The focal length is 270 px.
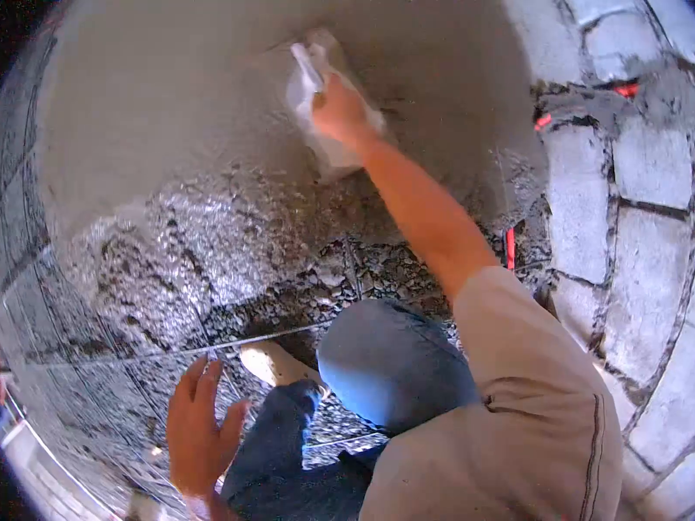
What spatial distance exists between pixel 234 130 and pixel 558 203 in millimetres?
751

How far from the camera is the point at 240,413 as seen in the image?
246mm

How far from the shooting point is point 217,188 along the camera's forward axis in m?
0.46

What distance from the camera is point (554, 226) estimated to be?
0.55 meters

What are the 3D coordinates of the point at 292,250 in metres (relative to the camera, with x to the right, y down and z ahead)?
(-0.114, -0.020, 0.543)

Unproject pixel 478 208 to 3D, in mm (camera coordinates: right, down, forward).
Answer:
(304, -124, 565)

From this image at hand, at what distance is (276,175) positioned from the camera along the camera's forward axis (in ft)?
1.52

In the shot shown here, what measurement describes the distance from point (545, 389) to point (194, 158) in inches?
23.87

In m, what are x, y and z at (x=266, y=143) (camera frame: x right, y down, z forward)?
(-0.151, -0.213, 0.440)

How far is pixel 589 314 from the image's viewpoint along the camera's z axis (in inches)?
18.11

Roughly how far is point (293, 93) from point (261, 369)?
24.29 inches

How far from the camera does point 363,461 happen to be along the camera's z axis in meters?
0.37

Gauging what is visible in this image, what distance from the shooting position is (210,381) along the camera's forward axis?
243 mm

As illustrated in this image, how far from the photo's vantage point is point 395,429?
0.30 metres

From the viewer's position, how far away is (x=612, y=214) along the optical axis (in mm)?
346
